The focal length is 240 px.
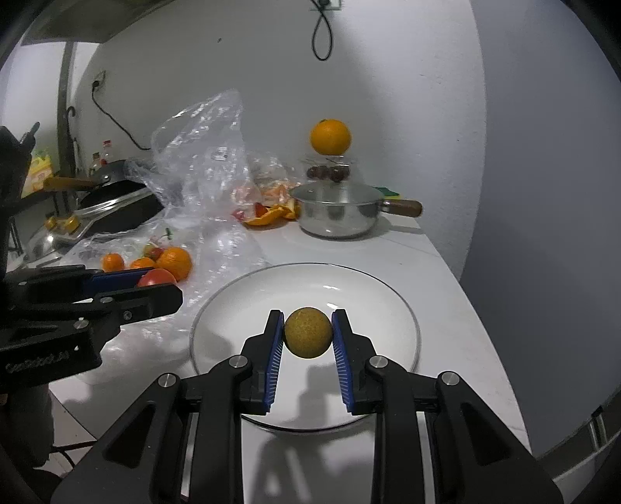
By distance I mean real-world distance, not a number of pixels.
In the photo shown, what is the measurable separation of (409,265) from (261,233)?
25.1 cm

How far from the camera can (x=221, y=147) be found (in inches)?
16.01

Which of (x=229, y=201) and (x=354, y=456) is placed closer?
(x=354, y=456)

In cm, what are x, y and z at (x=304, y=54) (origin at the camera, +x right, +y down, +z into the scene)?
(-0.6, -55.3, 49.3)

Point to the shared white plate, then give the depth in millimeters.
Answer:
(217, 306), 201 millimeters

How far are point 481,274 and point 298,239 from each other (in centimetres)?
39.8

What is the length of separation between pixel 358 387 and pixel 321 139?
0.517 metres

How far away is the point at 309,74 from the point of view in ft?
1.711

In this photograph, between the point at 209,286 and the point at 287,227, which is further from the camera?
the point at 287,227

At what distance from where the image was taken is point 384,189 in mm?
624

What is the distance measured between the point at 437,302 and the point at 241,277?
21.2 cm

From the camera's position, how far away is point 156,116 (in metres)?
0.620

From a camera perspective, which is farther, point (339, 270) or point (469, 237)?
point (469, 237)

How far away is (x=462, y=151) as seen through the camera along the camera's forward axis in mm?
539

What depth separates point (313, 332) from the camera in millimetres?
103

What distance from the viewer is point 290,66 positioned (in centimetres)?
51.5

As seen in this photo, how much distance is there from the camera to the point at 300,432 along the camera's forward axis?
10.0cm

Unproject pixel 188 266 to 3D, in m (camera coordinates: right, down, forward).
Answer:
(-0.148, 0.016, 0.274)
